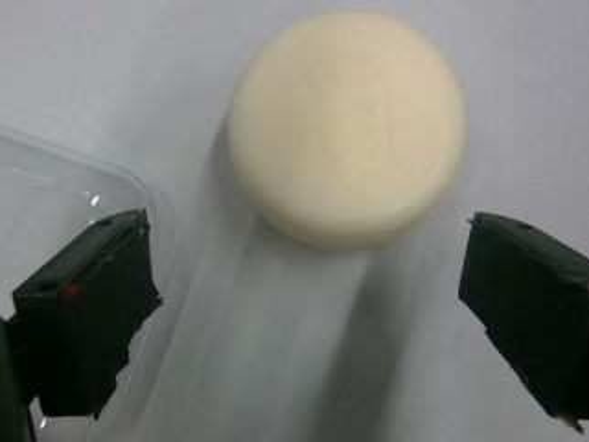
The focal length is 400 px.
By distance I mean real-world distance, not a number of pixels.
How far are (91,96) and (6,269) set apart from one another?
7.1 cm

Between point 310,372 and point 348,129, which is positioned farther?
point 310,372

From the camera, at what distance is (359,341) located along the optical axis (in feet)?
0.43

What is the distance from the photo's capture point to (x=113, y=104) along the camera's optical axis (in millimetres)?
146

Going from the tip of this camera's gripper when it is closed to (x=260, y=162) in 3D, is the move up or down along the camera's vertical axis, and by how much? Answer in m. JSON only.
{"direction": "up", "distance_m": 0.023}

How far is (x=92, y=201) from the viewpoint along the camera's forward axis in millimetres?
140

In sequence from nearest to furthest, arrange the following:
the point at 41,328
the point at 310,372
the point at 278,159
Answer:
the point at 41,328 < the point at 278,159 < the point at 310,372

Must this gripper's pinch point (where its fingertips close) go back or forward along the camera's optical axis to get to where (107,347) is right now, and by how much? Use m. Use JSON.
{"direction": "back", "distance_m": 0.042}

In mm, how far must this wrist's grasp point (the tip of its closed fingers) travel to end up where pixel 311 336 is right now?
36

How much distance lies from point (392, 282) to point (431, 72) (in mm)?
66

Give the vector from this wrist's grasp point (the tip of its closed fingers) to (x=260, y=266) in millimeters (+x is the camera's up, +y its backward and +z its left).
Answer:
(-8, -22, 14)

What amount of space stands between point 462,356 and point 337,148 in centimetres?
8.0

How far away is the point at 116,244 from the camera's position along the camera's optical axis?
7.8 cm

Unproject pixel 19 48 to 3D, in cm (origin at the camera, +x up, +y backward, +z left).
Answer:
(6.8, -15.0, 10.9)

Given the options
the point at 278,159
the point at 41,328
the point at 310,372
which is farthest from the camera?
the point at 310,372

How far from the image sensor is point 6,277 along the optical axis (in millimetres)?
137

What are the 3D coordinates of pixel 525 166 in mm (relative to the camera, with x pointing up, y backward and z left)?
(18, -138, -77)

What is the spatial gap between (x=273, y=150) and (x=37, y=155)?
0.10 meters

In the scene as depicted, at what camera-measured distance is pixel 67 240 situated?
0.14 metres

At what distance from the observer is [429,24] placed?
14.7 cm

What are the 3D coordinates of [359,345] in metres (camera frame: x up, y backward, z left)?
(-0.041, -0.132, -0.021)

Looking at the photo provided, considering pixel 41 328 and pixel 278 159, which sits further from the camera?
pixel 278 159

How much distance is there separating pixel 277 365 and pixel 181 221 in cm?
5.9

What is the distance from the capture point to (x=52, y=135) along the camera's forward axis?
0.14 m

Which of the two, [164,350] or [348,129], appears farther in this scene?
[164,350]

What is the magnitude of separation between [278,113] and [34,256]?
104 millimetres

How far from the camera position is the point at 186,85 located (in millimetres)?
146
